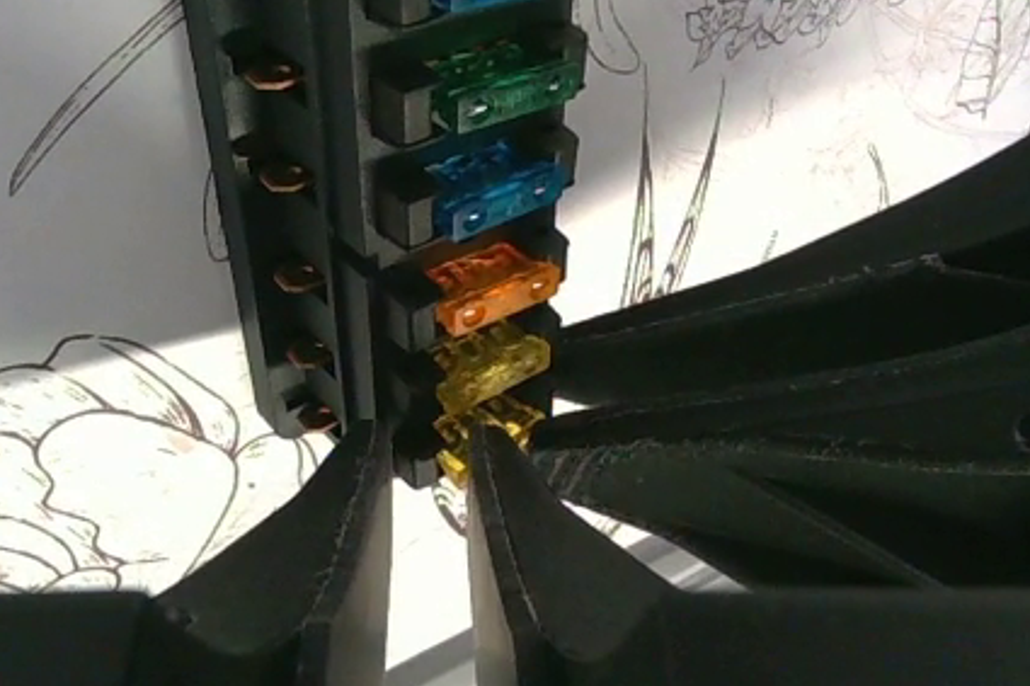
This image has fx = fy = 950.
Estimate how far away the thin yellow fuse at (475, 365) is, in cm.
15.2
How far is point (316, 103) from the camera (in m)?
0.118
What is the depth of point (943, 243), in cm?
13.3
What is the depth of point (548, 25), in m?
0.123
